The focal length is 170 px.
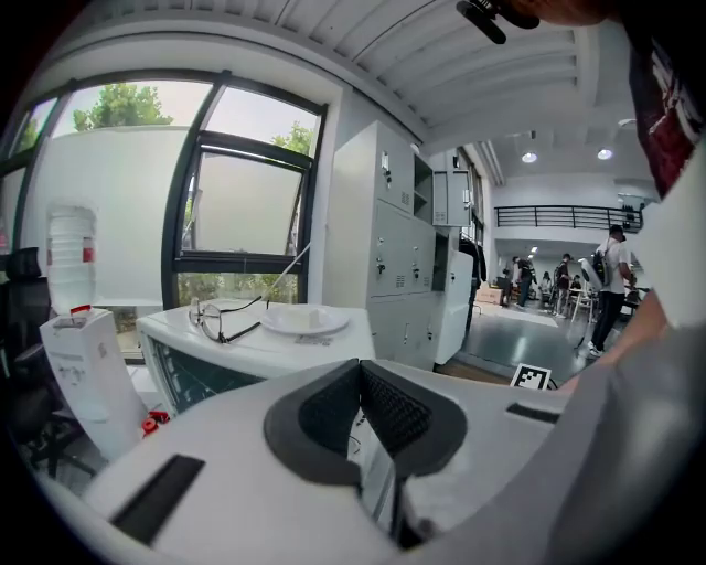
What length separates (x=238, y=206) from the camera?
1026 mm

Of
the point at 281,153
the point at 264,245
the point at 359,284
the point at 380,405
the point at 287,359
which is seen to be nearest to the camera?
the point at 380,405

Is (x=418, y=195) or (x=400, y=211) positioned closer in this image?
(x=400, y=211)

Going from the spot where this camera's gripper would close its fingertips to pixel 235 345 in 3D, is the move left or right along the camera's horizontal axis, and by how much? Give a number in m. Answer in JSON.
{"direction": "left", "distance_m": 0.155}

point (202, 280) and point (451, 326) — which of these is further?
point (451, 326)

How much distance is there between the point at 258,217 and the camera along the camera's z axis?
3.780 feet

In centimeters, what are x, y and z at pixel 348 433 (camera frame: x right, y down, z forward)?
(-0.5, 9.7, 8.2)

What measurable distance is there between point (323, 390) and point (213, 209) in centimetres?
142.1

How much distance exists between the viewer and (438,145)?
1560 mm

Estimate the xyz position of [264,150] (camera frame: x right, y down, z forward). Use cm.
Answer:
(-65.2, -91.4, 92.5)

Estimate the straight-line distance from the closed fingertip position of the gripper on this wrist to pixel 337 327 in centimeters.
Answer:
13.9

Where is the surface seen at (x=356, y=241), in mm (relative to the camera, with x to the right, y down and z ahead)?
(6, -176, 769)

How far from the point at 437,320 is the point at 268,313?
125.9 cm

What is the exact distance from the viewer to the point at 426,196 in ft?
3.492

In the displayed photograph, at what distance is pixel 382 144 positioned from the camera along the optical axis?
68.3 cm

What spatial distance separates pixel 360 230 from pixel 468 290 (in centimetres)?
138.9

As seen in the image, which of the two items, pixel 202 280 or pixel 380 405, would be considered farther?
pixel 202 280

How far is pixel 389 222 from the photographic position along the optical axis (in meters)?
0.761

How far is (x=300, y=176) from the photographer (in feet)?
3.922

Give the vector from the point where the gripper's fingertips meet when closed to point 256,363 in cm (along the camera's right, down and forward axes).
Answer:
(-11.4, 3.8, 4.2)

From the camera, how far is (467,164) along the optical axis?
376.5 cm

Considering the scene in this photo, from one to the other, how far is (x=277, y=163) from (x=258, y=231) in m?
0.544

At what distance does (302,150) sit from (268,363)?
5.310 feet

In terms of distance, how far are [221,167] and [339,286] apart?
1186 mm

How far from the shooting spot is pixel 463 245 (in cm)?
243.3

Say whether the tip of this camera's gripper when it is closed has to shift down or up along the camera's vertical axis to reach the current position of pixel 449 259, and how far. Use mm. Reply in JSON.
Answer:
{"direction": "up", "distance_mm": 179}

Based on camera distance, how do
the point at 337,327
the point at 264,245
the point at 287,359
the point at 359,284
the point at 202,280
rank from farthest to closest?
the point at 264,245 → the point at 202,280 → the point at 359,284 → the point at 337,327 → the point at 287,359
